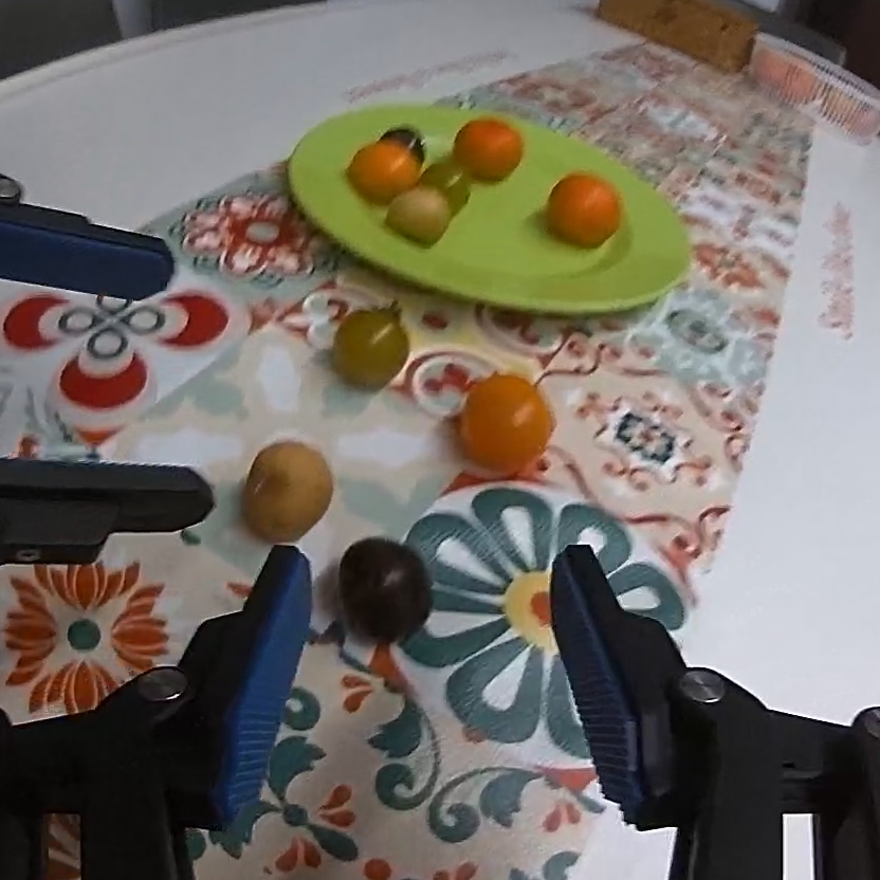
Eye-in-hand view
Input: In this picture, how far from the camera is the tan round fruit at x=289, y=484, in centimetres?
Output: 17.6
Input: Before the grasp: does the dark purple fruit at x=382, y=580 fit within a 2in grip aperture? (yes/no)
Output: Yes
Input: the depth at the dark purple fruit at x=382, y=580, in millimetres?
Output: 163
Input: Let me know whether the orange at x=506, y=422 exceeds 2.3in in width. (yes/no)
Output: No
